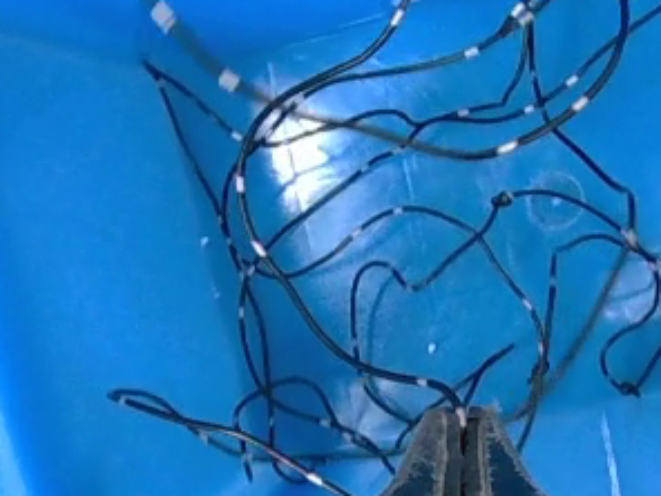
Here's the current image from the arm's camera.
Q: what is distance between the spot at pixel (543, 291) and the spot at pixel (499, 52)
Give it in inches. A rough figure will do. Just the number.
A: 3
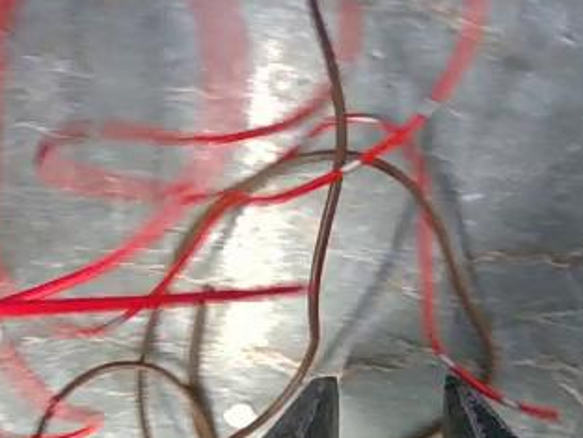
Q: what is distance between the spot at pixel (317, 17) and the spot at pixel (86, 394)
Give it in inches. A rough figure will do. Just the number.
A: 4
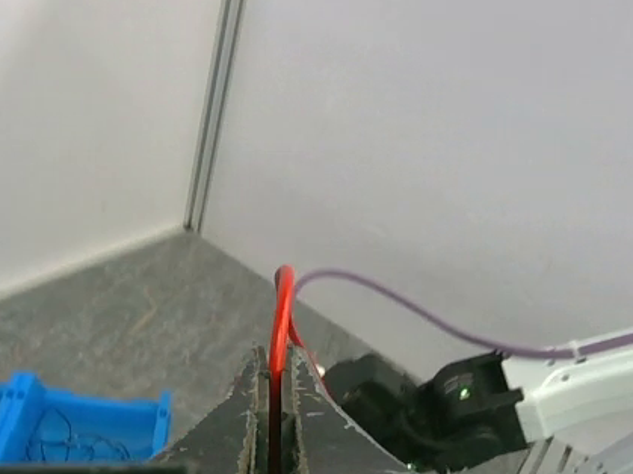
Q: what is distance between the spot at pixel (376, 165) and the spot at pixel (188, 11)
Give it in inches. A rough figure will do. Just the number.
A: 15
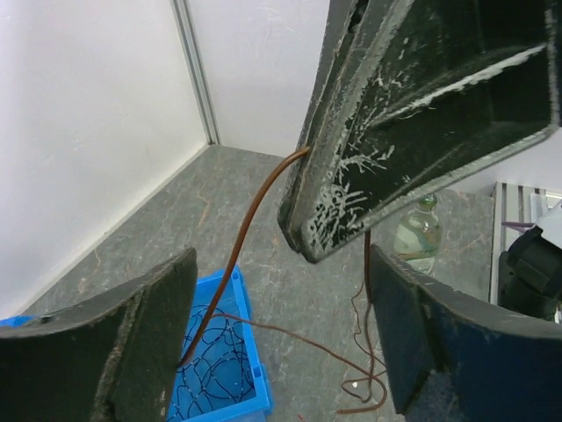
Q: what is distance between the spot at pixel (508, 130) and the spot at pixel (187, 389)
Give it in inches. A rough figure will do. Just the number.
A: 19
